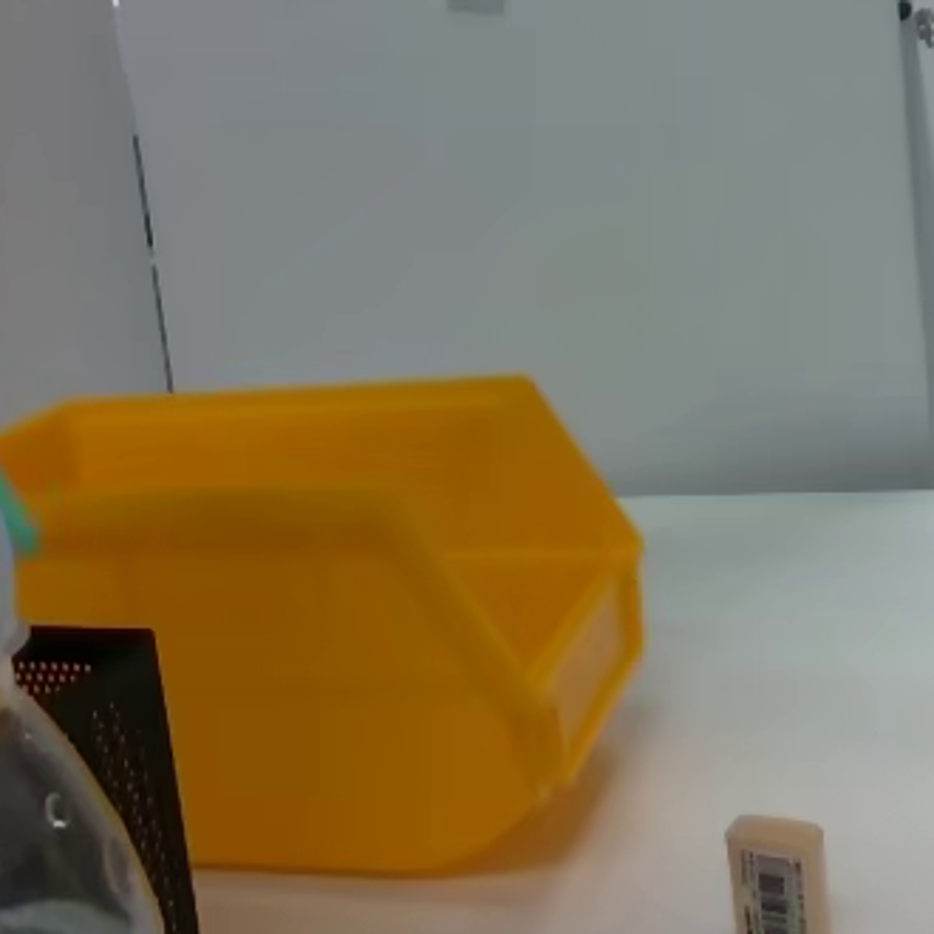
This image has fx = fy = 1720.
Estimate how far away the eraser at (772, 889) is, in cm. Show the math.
Actual size ≈ 2.4 cm
Opposite edges: (731, 892), (827, 887)
Size in the image = √((827 − 731)² + (892 − 887)²) = 96 px
Depth = focal length × actual size / size in the image = 1720 × 2.4 / 96 = 43.0 cm
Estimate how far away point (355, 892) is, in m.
0.492
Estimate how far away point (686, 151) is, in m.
0.849
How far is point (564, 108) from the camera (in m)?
0.862
